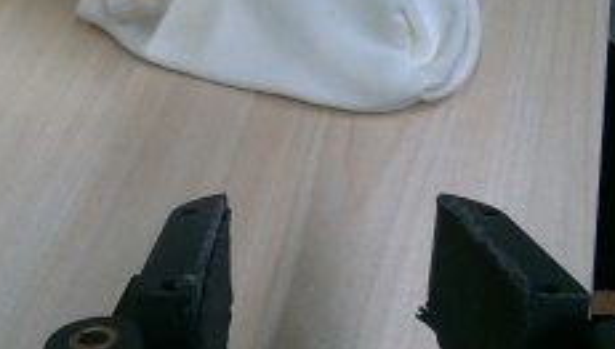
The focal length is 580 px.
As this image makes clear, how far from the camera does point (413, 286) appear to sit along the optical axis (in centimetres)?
15.5

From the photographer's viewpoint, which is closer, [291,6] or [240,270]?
[240,270]

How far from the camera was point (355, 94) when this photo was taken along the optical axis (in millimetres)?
176

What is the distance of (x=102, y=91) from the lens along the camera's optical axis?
165mm

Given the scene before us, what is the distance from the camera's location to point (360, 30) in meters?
0.18

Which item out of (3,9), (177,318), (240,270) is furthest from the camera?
(3,9)

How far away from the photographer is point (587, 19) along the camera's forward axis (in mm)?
209

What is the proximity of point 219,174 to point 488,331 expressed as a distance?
9.6cm

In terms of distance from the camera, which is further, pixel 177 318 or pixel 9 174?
pixel 9 174

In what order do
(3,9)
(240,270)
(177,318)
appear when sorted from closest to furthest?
(177,318)
(240,270)
(3,9)

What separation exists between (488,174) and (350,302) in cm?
5.9

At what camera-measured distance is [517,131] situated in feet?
0.60

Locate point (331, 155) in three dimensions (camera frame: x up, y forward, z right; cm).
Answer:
(0.5, 16.8, 0.7)

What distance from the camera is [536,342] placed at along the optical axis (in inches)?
2.84

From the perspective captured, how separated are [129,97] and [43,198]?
38mm

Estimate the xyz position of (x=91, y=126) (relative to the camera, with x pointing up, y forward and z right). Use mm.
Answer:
(13, 160, -60)

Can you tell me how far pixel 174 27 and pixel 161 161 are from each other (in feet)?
0.15

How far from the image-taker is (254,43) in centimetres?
17.9

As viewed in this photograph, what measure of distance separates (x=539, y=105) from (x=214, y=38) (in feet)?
0.34

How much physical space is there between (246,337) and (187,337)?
0.07 m

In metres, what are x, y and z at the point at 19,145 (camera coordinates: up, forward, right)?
(0.008, 0.154, -0.078)

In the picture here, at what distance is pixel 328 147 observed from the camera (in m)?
0.17

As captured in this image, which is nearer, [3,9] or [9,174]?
[9,174]
